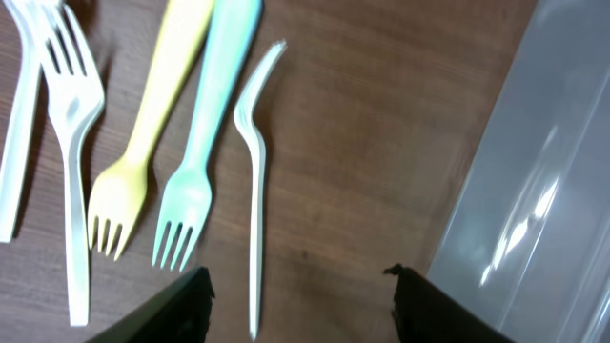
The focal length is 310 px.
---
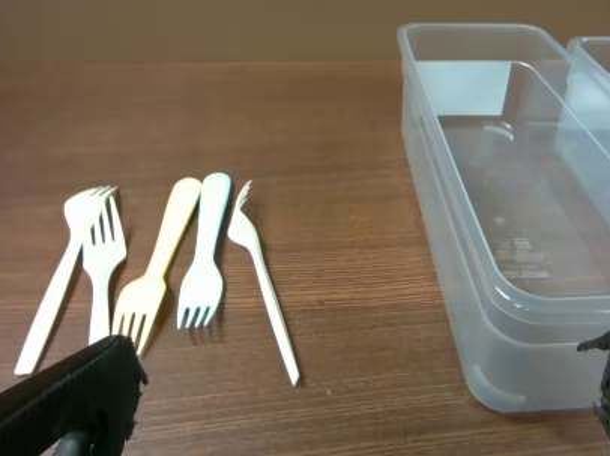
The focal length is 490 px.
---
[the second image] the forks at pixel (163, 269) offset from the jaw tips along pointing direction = 19.0 cm
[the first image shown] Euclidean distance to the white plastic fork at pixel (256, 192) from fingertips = 9.0 cm
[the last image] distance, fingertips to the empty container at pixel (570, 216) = 32.3 cm
